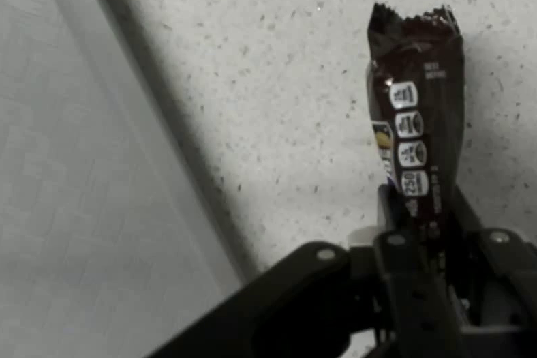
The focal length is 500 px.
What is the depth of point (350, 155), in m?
0.195
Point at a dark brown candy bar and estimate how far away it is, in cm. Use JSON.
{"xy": [417, 52], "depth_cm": 13.4}
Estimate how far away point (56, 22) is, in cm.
17.8
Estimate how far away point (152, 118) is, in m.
0.171
